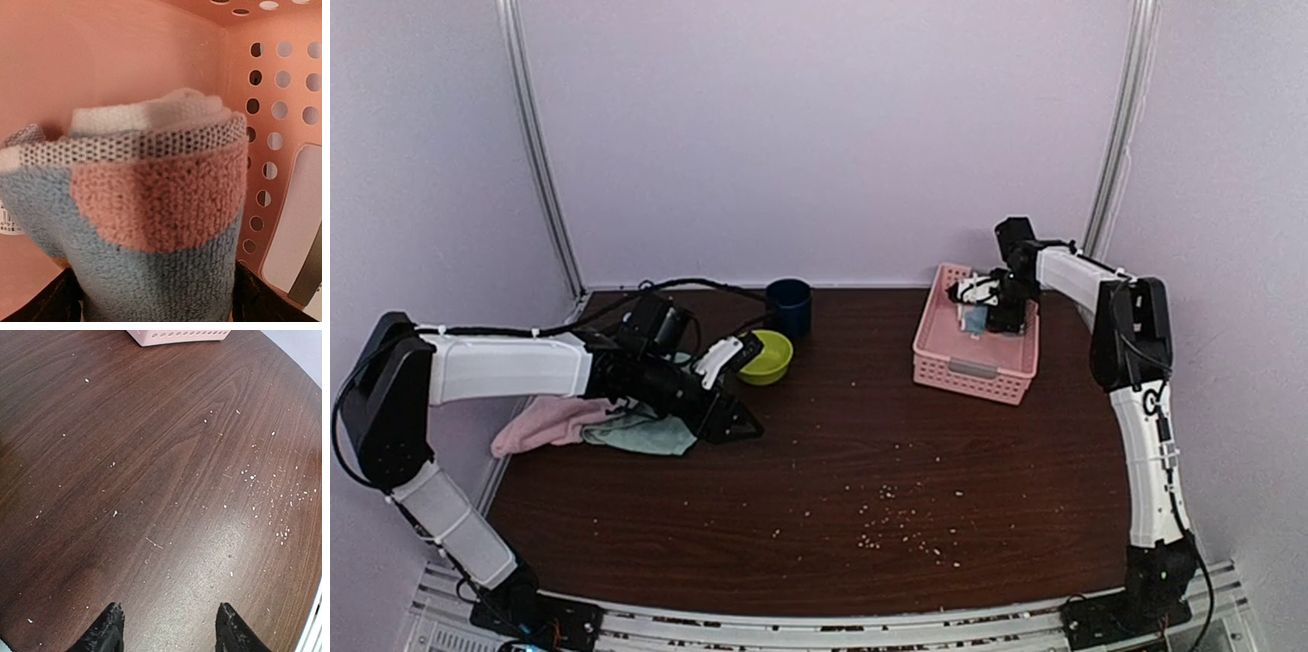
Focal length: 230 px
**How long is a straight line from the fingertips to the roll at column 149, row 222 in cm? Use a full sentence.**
The gap from the gripper tips to the roll at column 149, row 222 is around 5 centimetres.

